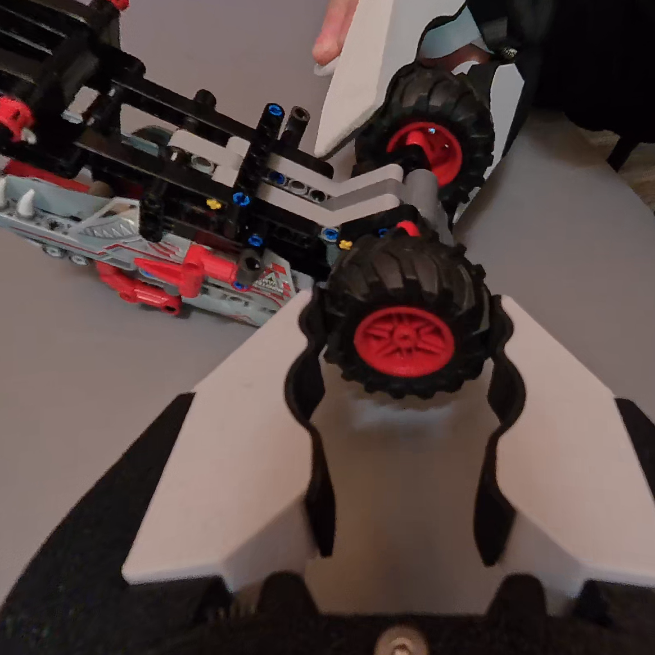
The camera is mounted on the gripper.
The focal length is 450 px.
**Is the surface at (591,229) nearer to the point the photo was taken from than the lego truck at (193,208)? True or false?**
False

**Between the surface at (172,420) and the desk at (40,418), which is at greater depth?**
The desk at (40,418)

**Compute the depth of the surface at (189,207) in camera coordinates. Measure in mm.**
Approx. 164 mm

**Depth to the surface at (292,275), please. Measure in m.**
Approx. 0.185 m

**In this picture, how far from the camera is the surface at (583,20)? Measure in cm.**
Approx. 26.8 cm

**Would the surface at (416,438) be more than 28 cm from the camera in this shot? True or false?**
False

